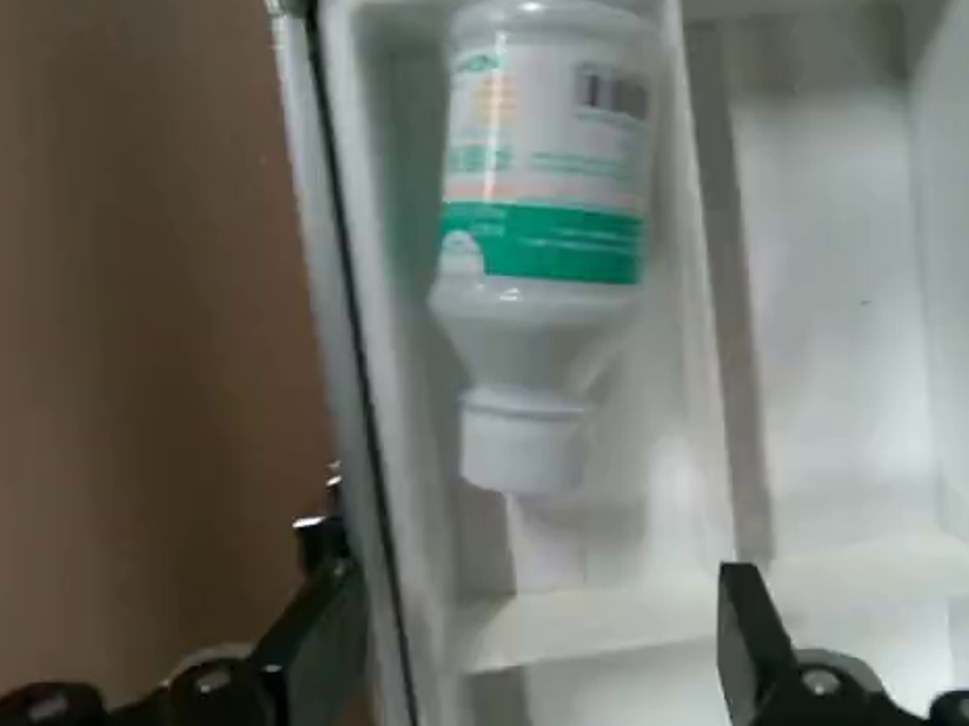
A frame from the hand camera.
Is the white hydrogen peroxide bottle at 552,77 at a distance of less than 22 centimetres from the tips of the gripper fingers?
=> yes
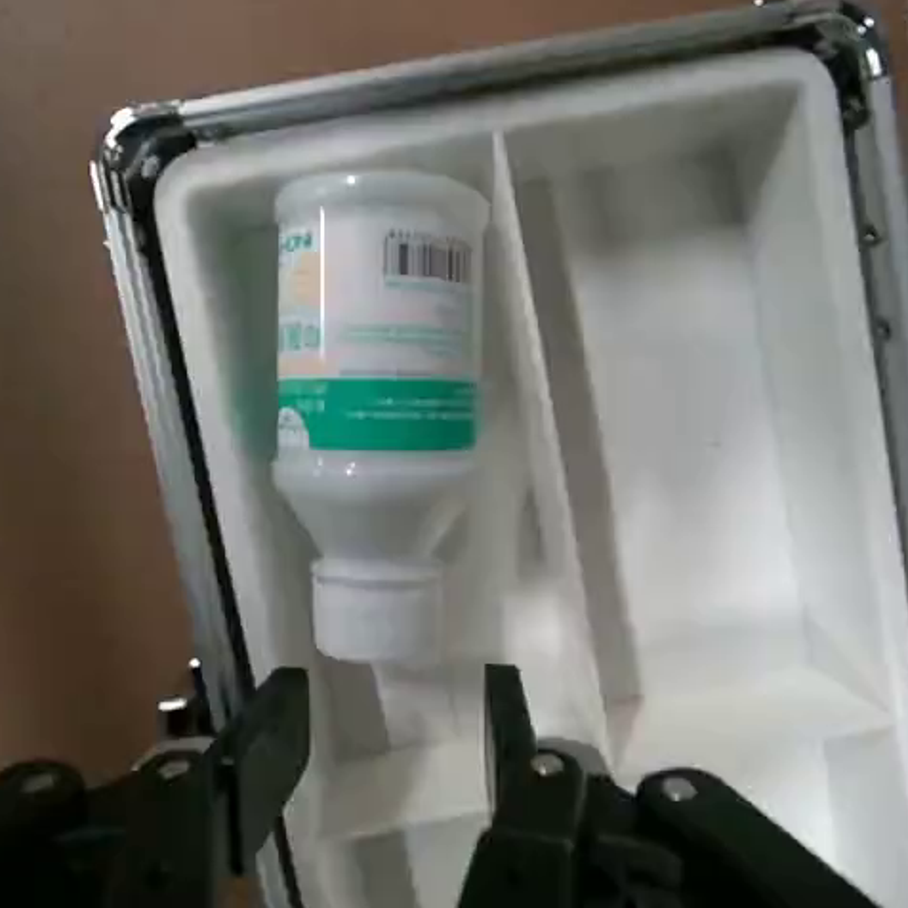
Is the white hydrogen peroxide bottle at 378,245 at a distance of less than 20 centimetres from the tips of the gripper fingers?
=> yes
